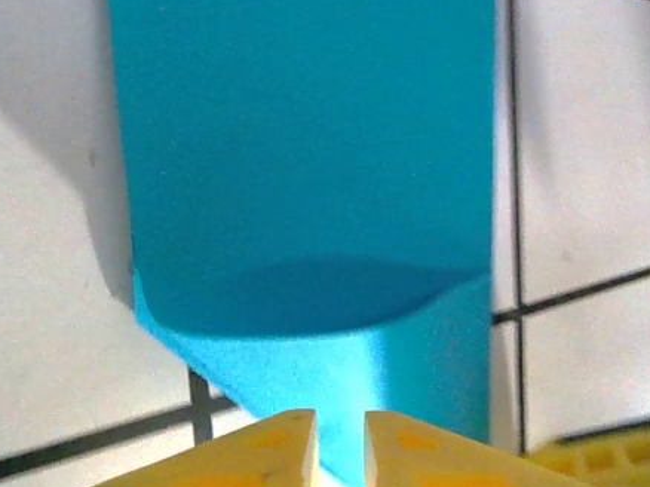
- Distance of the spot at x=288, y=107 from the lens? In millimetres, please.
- 122mm
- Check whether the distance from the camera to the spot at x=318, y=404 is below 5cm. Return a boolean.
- false
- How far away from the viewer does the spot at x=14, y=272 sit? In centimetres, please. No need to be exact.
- 10cm
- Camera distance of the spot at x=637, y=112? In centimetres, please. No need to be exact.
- 20cm
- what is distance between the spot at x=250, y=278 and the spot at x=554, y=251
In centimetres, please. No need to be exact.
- 11cm
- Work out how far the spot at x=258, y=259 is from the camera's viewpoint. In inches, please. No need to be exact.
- 5in
